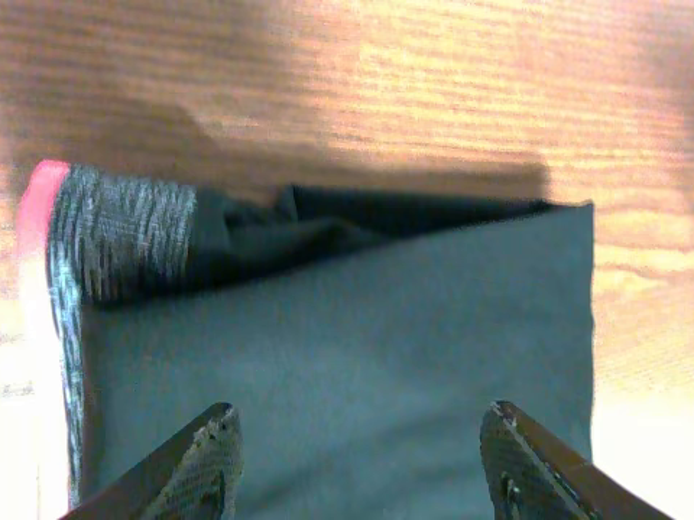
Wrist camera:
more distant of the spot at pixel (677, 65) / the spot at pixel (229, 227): spot at pixel (677, 65)
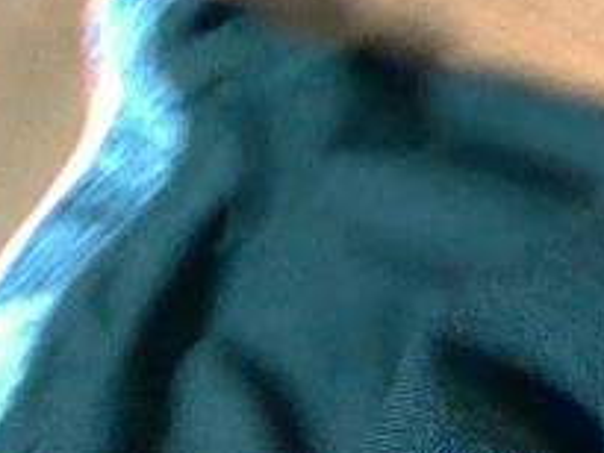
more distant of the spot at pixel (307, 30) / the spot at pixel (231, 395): spot at pixel (307, 30)
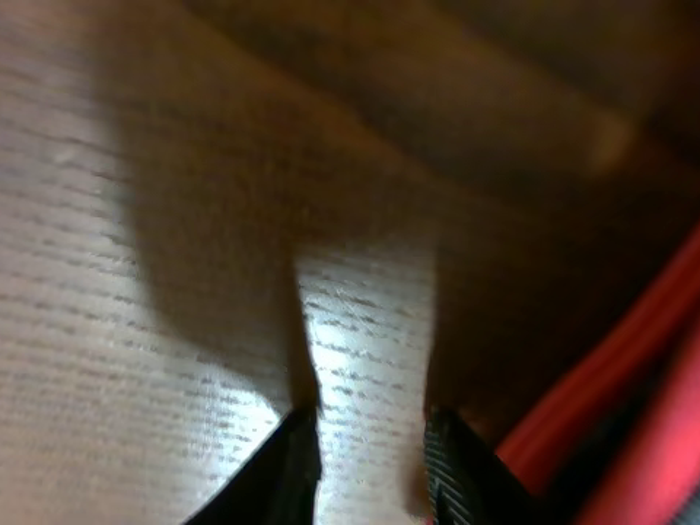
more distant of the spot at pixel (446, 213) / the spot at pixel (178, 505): spot at pixel (178, 505)
